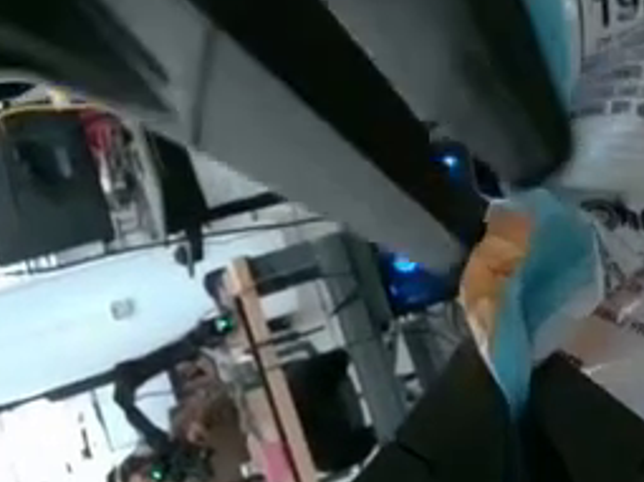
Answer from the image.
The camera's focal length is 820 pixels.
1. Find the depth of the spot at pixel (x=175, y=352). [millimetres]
3000
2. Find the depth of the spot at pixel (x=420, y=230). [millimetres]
89
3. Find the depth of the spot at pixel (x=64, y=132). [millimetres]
2767
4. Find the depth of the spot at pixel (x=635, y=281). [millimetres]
108
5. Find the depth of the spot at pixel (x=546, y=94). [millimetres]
93
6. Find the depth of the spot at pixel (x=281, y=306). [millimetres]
2716
